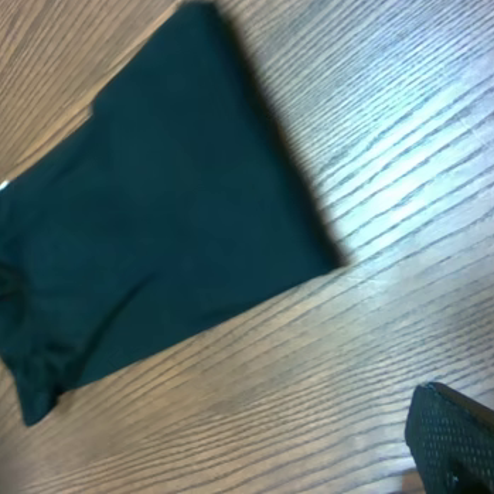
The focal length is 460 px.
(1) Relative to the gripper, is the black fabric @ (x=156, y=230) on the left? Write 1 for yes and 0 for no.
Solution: 1
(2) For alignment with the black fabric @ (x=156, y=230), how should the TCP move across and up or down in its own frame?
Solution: 2.9cm to the left, then 6.6cm down
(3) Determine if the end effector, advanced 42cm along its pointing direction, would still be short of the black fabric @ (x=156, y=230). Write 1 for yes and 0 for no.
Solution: 0
